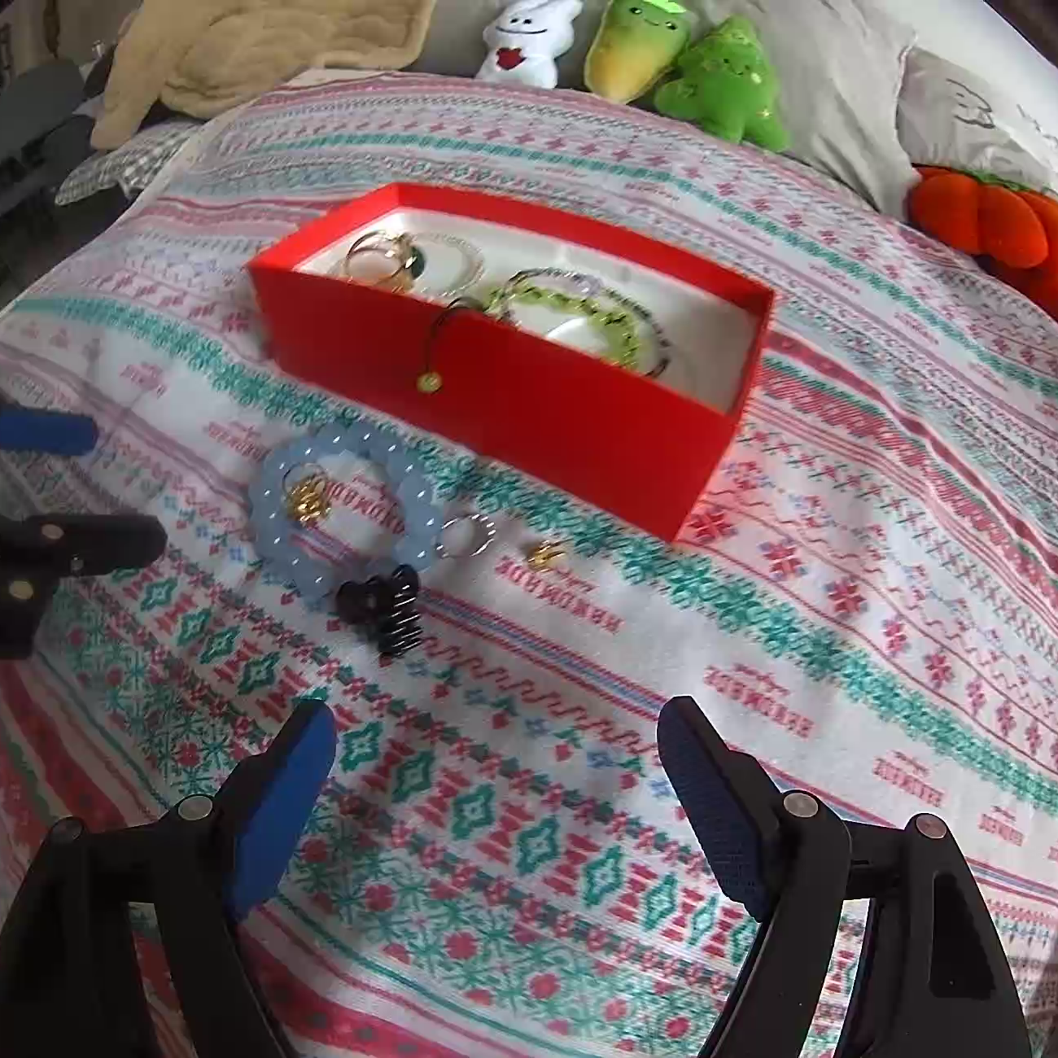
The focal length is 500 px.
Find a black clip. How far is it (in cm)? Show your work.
Pixel: (385, 611)
Edges: (370, 576), (396, 657)
Apparent size = √((396 − 370)² + (657 − 576)²) = 85 px
Physical size ≈ 2.5 cm
Distance = focal length × physical size / apparent size = 500 × 2.5 / 85 = 14.7 cm
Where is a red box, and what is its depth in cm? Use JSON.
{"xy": [496, 400], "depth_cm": 14.5}
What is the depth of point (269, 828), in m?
0.071
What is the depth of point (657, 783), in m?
0.121
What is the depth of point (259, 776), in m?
0.077
